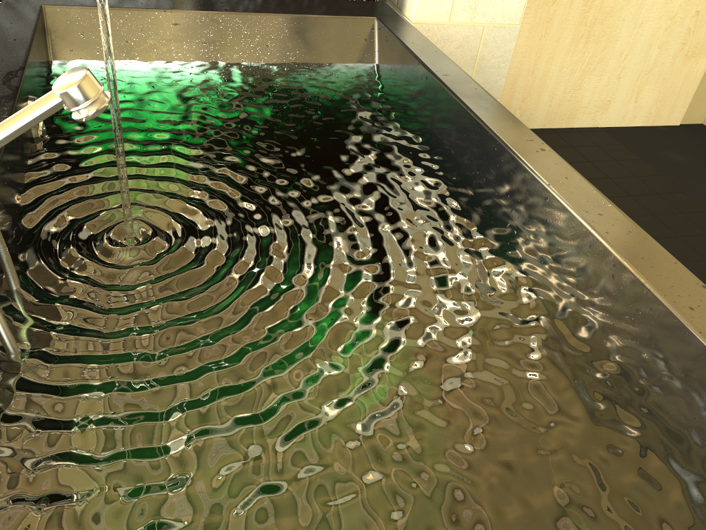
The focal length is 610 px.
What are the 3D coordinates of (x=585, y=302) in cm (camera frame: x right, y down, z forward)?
(38, 8, 101)

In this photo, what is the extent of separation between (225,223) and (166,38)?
31.2 inches

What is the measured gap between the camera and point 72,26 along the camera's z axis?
5.06ft

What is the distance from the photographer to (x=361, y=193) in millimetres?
1206

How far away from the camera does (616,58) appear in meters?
3.06

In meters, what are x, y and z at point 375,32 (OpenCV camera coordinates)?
(0.07, -0.65, 1.79)

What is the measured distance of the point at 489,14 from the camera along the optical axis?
7.72 ft

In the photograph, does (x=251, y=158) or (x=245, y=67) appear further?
(x=245, y=67)

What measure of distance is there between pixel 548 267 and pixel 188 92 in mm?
938

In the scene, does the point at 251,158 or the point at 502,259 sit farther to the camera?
the point at 251,158

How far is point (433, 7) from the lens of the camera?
2.27 metres

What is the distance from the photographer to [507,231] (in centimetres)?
116

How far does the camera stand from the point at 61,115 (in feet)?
4.31

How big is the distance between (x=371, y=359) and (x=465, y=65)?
1.89 meters

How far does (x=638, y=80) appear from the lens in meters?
3.19

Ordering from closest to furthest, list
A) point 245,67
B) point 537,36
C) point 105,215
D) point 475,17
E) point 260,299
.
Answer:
point 260,299 → point 105,215 → point 245,67 → point 475,17 → point 537,36

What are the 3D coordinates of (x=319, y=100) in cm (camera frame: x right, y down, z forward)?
(-8, -39, 154)

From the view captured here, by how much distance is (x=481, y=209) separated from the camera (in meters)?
1.22

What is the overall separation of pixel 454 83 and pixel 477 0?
1058 mm

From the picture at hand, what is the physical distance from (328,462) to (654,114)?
3.30 m

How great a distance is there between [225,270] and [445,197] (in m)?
0.49

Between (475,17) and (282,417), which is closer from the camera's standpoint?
(282,417)

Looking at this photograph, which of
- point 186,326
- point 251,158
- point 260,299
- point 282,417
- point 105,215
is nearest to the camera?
point 282,417
